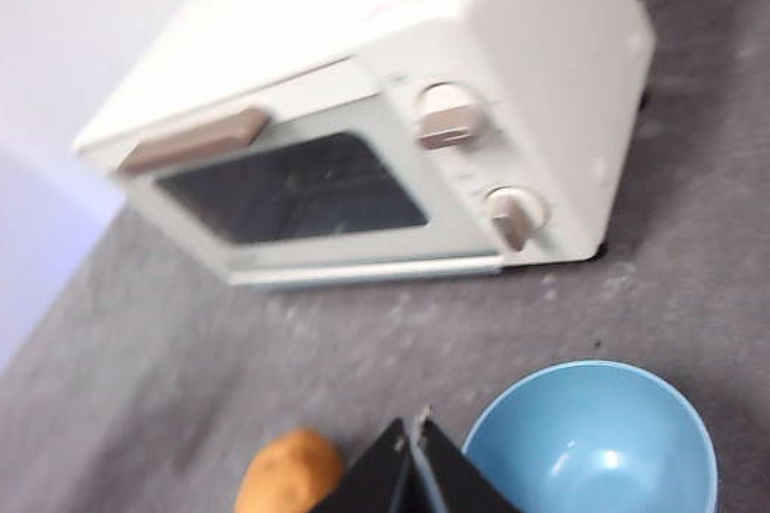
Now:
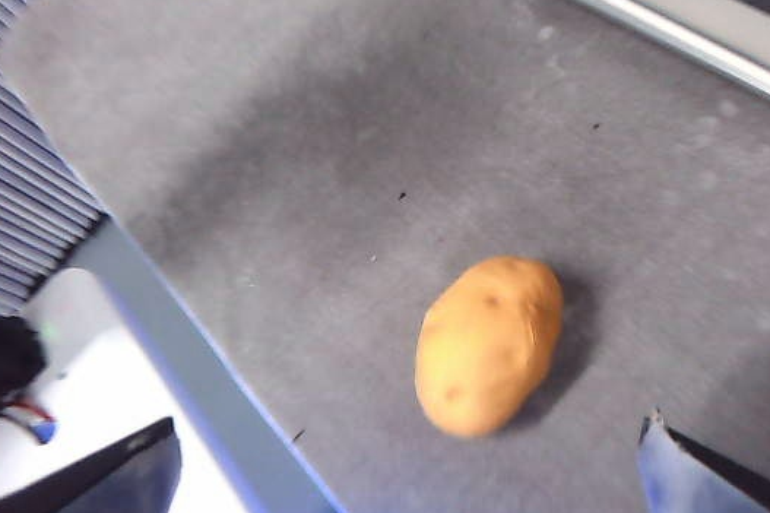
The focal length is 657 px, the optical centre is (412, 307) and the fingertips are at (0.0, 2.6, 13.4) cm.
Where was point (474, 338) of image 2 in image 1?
[263, 492]
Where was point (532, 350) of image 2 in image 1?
[309, 480]
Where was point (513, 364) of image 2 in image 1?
[297, 497]
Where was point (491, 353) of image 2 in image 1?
[278, 495]
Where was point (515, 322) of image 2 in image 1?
[289, 466]
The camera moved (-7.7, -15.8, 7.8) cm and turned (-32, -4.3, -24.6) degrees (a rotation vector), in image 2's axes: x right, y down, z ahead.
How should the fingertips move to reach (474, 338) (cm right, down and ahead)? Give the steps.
Same point in image 1: (263, 492)
Lens distortion: small
With the camera's turn undone = (263, 492) rotated by (32, 4.3, 24.6) degrees = (327, 56)
Shift in y = 56 − 338 = -282 px
Pixels from centre = 56 − 307 = -251 px
Depth = (focal length × move down − pixels from centre × move ahead) / shift = (657 × (-15.8) − (-251) × 7.8) / (-282) = (-10380.6 − (-1957.8)) / (-282) = -8422.8 / (-282) = 29.9 cm
Right of the camera = (x − centre x) × depth / focal length = (474 − 412) × 29.9 / 657 = 2.8 cm
Down from the camera = (y − centre y) × depth / focal length = (338 − 307) × 29.9 / 657 = 1.4 cm
Offset = (right, down, depth) − fingertips = (2.8, 1.4, 29.9) − (0.0, 2.6, 13.4) = (2.8, -1.2, 16.5) cm
Between the fingers? no
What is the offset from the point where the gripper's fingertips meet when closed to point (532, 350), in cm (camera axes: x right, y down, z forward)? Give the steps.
Same point in image 1: (309, 480)
Lens distortion: small
With the camera's turn undone = (309, 480) rotated by (32, 4.3, 24.6) degrees = (374, 64)
Shift in y = 64 − 350 = -286 px
Pixels from centre = 64 − 307 = -243 px
Depth = (focal length × move down − pixels from centre × move ahead) / shift = (657 × (-15.8) − (-243) × 7.8) / (-286) = (-10380.6 − (-1895.4)) / (-286) = -8485.2 / (-286) = 29.7 cm
Right of the camera = (x − centre x) × depth / focal length = (532 − 412) × 29.7 / 657 = 5.4 cm
Down from the camera = (y − centre y) × depth / focal length = (350 − 307) × 29.7 / 657 = 1.9 cm
Offset = (right, down, depth) − fingertips = (5.4, 1.9, 29.7) − (0.0, 2.6, 13.4) = (5.4, -0.7, 16.3) cm
Between the fingers? no
